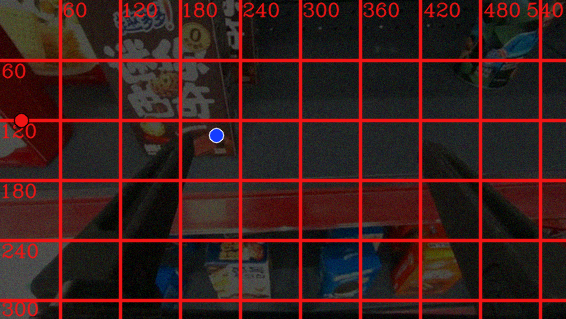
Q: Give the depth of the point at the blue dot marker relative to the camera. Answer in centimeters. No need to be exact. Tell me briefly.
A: About 26 cm.
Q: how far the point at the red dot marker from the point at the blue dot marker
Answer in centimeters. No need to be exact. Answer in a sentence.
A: I get 16 cm.
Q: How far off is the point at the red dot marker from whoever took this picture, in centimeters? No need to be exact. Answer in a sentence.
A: Its depth is about 24 cm.
